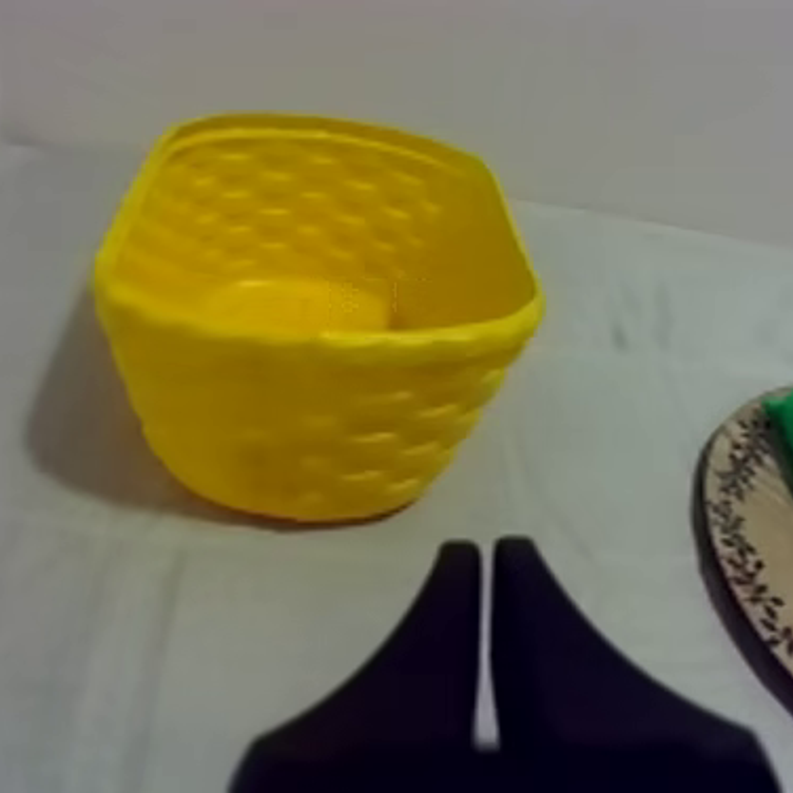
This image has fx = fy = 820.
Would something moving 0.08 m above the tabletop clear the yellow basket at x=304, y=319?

No

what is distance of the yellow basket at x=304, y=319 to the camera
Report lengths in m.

0.492 m

